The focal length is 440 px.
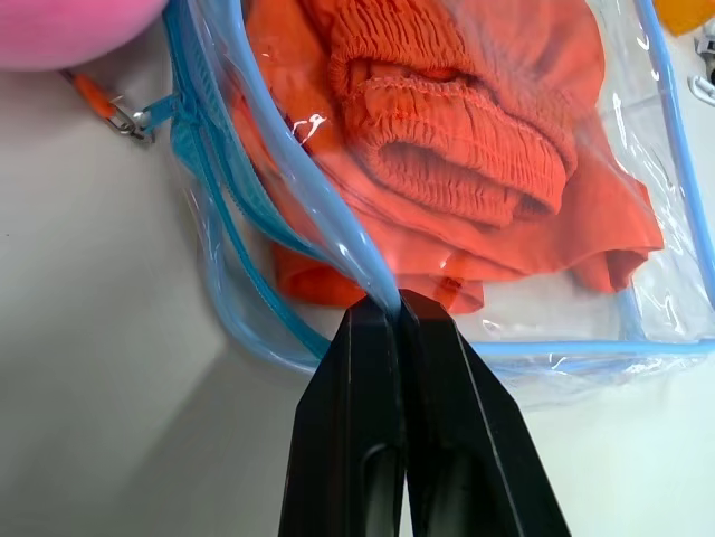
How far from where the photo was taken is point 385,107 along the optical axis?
0.381 feet

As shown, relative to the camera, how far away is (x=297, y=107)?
115 millimetres

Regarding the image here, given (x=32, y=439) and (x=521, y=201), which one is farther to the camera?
(x=521, y=201)

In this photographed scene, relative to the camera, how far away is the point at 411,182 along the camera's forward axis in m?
0.124

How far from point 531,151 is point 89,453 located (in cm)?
14.6

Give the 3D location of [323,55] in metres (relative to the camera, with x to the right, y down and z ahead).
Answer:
(-0.009, -0.059, 0.122)

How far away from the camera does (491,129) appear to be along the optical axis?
5.22 inches

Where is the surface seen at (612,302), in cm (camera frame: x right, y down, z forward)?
(11.7, 1.6, 20.1)

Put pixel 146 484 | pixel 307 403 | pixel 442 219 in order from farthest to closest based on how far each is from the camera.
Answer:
pixel 442 219
pixel 146 484
pixel 307 403

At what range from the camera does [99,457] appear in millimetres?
93

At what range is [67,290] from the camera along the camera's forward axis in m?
0.100

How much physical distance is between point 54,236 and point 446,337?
3.63 inches

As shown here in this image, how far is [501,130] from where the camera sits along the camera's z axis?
0.135 metres

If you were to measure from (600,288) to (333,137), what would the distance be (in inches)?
5.68

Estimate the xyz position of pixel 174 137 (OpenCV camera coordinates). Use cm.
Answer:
(-4.5, -3.3, 11.0)

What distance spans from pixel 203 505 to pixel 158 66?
12.0 cm

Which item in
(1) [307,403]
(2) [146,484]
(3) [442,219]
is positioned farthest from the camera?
(3) [442,219]

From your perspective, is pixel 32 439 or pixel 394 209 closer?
pixel 32 439

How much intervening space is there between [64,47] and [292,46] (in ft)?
0.177

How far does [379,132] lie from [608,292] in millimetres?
142

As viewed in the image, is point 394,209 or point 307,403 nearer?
point 307,403

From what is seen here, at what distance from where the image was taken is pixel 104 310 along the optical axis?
10.2 cm

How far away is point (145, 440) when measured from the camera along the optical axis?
0.097 m
